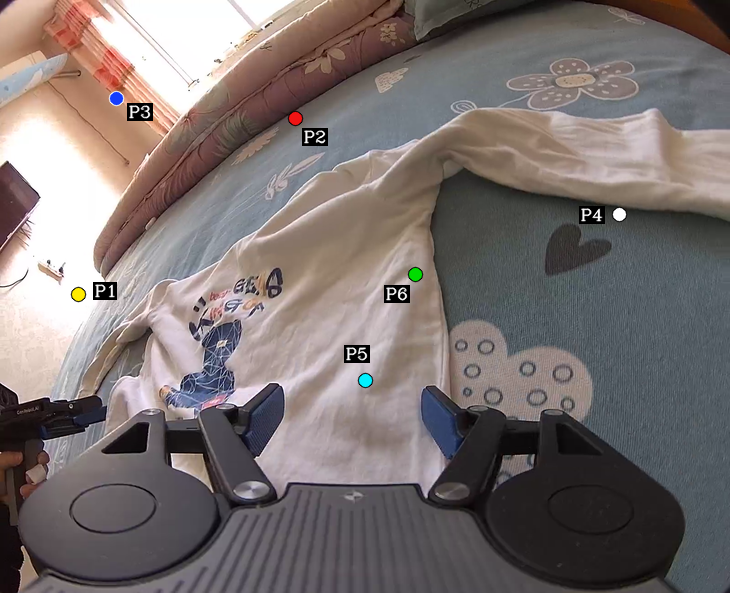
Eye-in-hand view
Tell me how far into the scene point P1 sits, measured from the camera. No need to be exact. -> 1584 millimetres
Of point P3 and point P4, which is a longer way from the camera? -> Point P3
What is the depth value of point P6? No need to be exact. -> 207 millimetres
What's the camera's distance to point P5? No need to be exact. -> 193 millimetres
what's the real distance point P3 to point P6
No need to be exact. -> 3154 millimetres
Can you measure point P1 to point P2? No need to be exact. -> 1807 millimetres
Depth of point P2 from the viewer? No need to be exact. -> 721 millimetres
